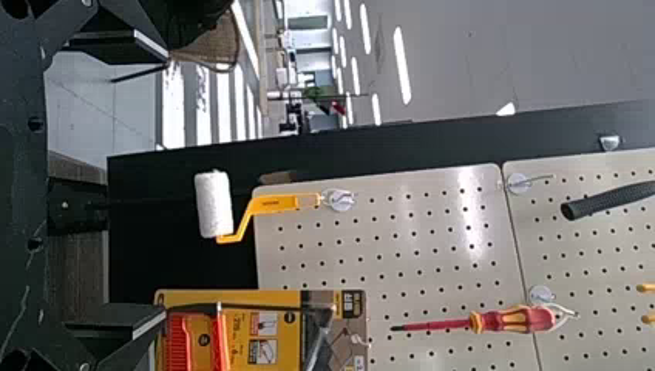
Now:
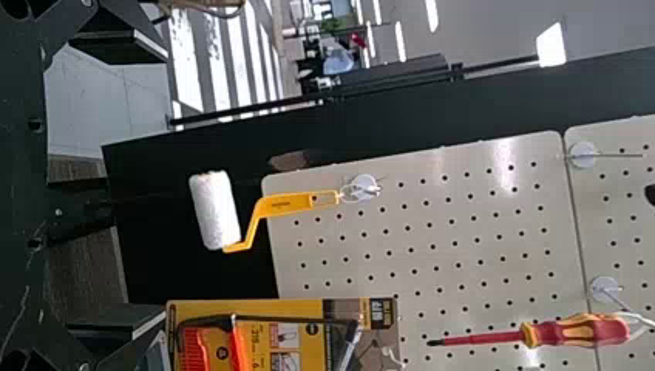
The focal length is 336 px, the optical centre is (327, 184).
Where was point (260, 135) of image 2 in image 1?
[253, 155]
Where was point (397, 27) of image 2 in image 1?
[374, 98]
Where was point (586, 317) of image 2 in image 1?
[520, 307]
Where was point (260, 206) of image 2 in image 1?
[252, 204]
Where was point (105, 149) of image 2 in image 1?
[110, 160]
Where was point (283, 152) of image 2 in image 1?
[271, 171]
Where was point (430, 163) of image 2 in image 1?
[396, 183]
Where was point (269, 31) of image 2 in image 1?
[255, 92]
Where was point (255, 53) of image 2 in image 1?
[240, 110]
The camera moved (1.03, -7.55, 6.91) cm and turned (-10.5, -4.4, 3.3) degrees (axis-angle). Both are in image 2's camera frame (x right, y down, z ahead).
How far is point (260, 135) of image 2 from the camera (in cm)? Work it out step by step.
Same point in image 1: (253, 155)
Lens distortion: small
Without the rotation = (253, 155) rotated by (10.5, 4.4, -3.3) degrees = (274, 96)
Disparity in y = 96 − 135 = -39 px
Pixels from centre = 96 − 184 = -88 px
Depth = (focal length × move down − pixels from centre × move ahead) ÷ disparity = (336 × (-7.55) − (-88) × 6.91) ÷ (-39) = (-2536.8 − (-608.08)) ÷ (-39) = -1928.72 ÷ (-39) = 49.5 cm
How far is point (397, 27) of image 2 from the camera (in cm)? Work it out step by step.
Same point in image 1: (374, 98)
Lens distortion: small
Without the rotation = (374, 98) rotated by (10.5, 4.4, -3.3) degrees = (398, 23)
Disparity in y = 23 − 27 = -4 px, too small to triangulate
Estimated depth ≈ 483.3 cm
